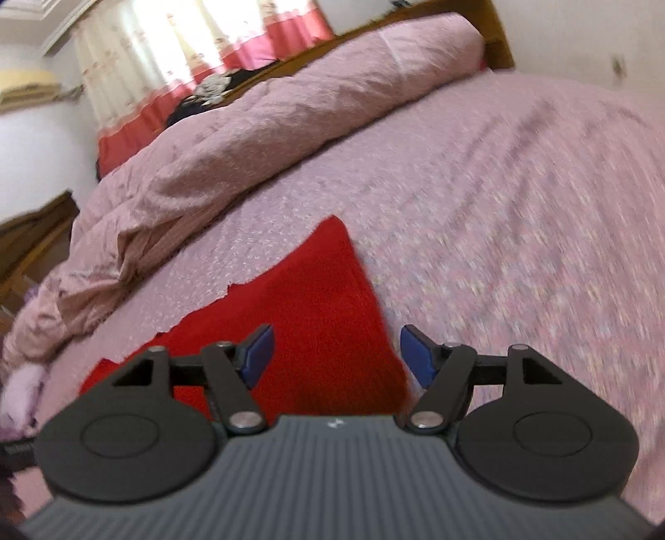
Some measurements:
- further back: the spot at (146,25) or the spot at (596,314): spot at (146,25)
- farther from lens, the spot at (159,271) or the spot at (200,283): spot at (159,271)
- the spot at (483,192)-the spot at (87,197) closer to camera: spot at (483,192)
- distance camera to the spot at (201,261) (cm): 52.8
